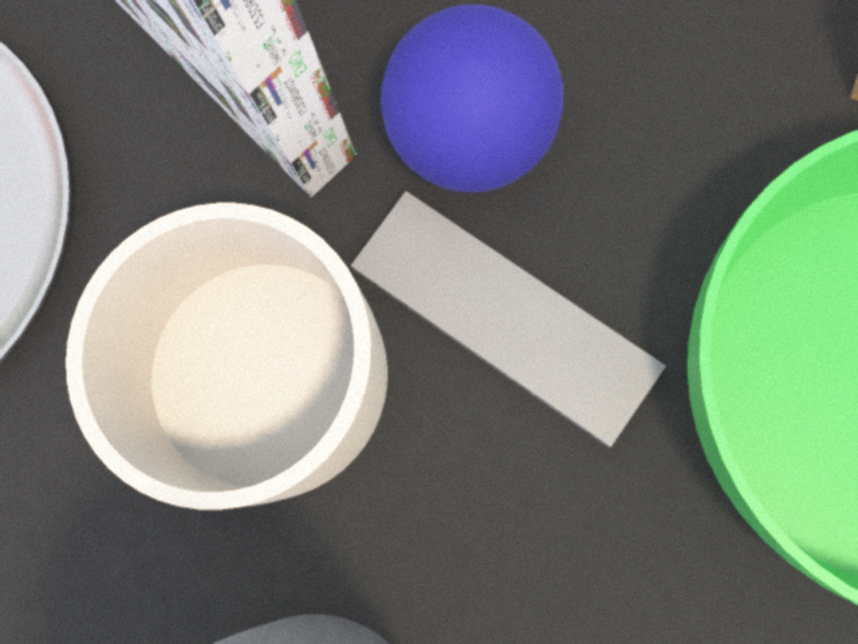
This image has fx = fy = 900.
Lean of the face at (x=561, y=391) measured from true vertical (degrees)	90 degrees
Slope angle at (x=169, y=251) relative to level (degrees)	90 degrees
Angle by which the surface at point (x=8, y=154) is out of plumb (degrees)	90 degrees
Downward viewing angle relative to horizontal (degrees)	79 degrees
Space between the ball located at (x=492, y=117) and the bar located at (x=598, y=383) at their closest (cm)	0.9 centimetres
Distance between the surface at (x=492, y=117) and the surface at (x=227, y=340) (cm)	11.3 centimetres
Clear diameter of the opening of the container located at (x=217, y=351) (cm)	7.5 centimetres
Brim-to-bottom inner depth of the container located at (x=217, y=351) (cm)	5.0 centimetres
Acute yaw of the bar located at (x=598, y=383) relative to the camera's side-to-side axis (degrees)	36 degrees
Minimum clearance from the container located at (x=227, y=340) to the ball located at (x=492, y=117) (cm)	3.8 centimetres
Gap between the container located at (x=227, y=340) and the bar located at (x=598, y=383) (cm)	0.5 centimetres
